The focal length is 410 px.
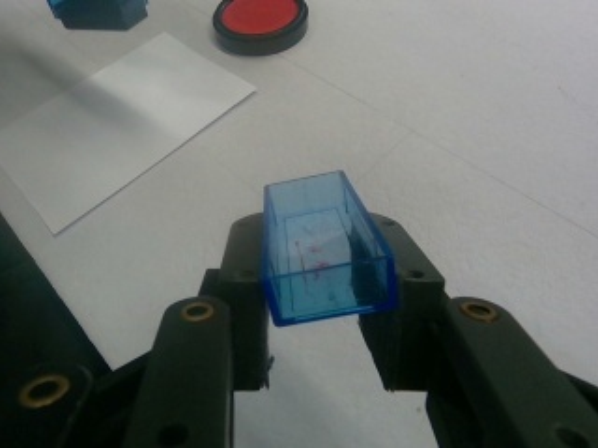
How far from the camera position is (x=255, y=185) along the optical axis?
0.223 metres

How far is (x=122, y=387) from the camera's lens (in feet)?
0.205

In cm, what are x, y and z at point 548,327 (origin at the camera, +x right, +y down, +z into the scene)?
(10.5, 4.4, 17.7)

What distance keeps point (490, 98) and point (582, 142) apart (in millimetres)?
55

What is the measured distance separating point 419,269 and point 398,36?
0.256 metres

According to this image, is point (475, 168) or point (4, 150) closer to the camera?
point (475, 168)

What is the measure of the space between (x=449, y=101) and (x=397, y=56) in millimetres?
52

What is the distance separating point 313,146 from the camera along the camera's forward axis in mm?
236

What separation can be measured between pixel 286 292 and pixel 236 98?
210mm

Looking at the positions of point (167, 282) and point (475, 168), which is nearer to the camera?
point (167, 282)

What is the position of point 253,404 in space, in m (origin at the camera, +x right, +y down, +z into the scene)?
(-0.019, 0.073, 0.164)

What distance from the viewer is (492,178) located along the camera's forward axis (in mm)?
219

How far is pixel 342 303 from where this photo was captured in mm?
77

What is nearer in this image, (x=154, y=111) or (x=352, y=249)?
(x=352, y=249)

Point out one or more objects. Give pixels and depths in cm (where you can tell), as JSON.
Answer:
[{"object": "paper", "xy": [118, 116], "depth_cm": 25.6}, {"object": "clear blue stamp cap", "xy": [326, 247]}]

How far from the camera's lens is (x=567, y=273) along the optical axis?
18.9cm

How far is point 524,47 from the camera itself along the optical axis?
0.275m

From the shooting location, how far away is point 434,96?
25.4cm
